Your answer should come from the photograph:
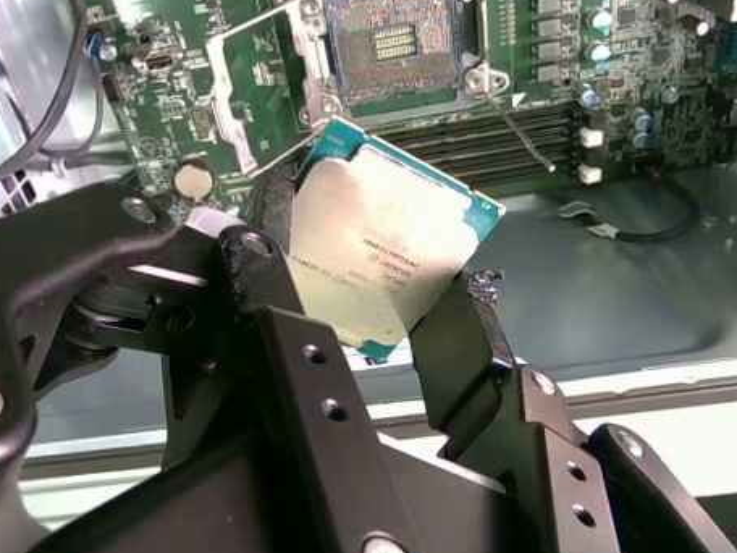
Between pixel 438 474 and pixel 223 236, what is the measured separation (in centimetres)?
5.5

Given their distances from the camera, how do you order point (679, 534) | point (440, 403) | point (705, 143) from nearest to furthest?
point (679, 534), point (440, 403), point (705, 143)

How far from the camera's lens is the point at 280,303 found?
100mm

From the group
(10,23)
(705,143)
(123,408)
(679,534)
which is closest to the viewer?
(679,534)

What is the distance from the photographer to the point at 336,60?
30.1cm

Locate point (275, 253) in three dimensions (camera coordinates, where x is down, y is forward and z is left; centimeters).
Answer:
(-0.4, 11.4, 1.7)

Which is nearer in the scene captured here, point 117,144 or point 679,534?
point 679,534

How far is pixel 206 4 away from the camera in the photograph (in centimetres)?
28.8

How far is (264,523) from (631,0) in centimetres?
30.2

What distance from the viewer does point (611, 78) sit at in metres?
0.32

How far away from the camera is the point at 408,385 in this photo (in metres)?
0.24

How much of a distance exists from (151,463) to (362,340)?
0.13 meters

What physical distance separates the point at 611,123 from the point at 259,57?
6.97 inches

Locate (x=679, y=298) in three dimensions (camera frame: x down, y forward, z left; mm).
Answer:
(9, 271, -127)

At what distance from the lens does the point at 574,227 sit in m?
0.33

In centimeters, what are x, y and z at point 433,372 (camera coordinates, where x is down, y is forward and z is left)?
(2.1, 14.1, -1.4)

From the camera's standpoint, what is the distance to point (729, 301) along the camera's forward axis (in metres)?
0.26

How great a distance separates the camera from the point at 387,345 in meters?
0.16

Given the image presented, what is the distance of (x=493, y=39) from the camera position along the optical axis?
302mm

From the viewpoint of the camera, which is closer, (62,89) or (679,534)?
(679,534)

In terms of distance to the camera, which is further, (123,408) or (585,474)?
(123,408)

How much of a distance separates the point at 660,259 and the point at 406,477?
24.5 cm

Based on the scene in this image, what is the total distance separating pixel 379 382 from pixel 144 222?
0.541ft
